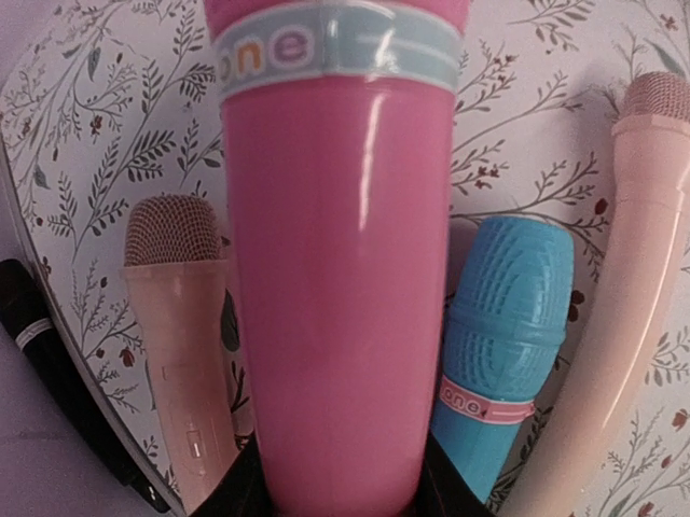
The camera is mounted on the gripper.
Operator: in gripper frame, up/down to the blue microphone at (504,339)? Roughly is fine.
Robot: Looks like 14 millimetres up.
Operator: Is the gripper currently to the right of the peach microphone at (640,269), so that it must move left? True or false?
Robot: false
Operator: How far left/right must the TCP travel to sit in line with the blue microphone at (504,339)? Roughly is fine.
Robot: Probably 53 millimetres right.
Operator: Relative to the claw's center line in the wrist camera, how far up or down is the peach microphone at (640,269)? Roughly is fine.
Robot: Shift 36 millimetres up to line up.
Operator: Camera-to-blue microphone at (504,339) range? Roughly is fine.
Robot: 110 millimetres or so.
